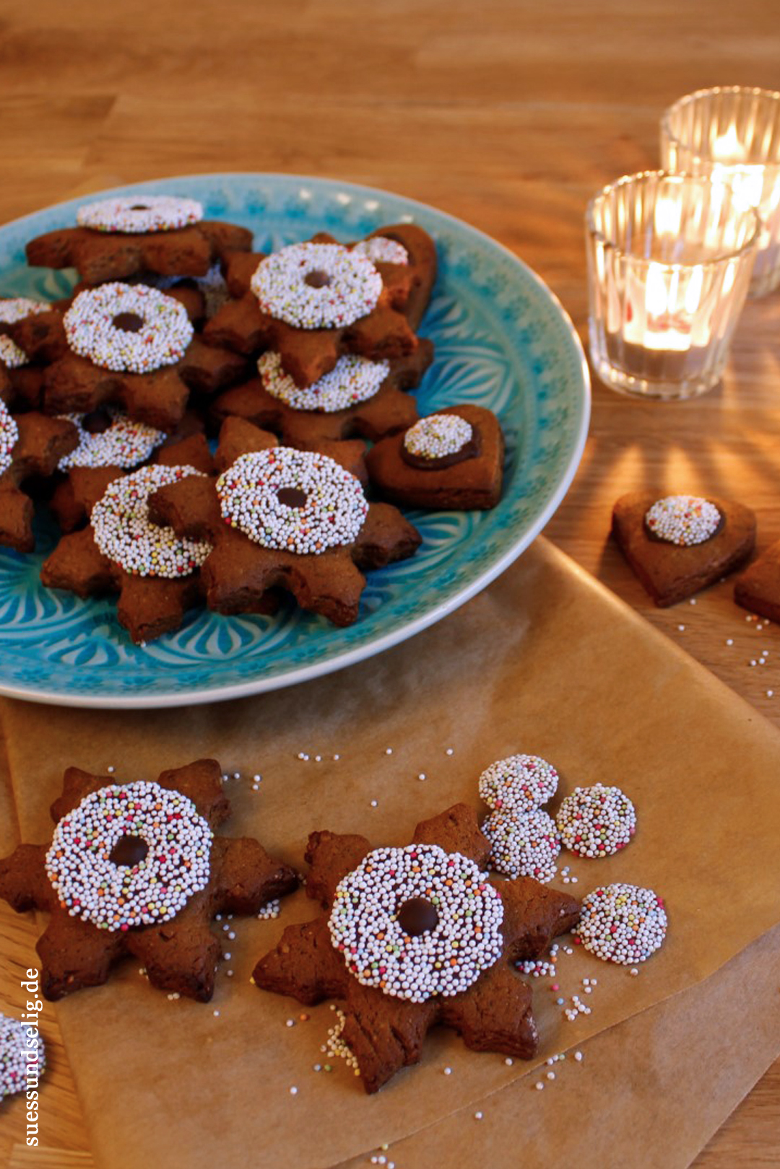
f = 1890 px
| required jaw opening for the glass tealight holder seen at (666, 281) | 5.0cm. |
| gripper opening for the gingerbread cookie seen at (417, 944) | 7.6cm. |
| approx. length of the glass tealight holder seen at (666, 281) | 7.0cm. |
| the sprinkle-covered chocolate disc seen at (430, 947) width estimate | 4.0cm. |
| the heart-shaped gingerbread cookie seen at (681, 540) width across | 4.0cm. |
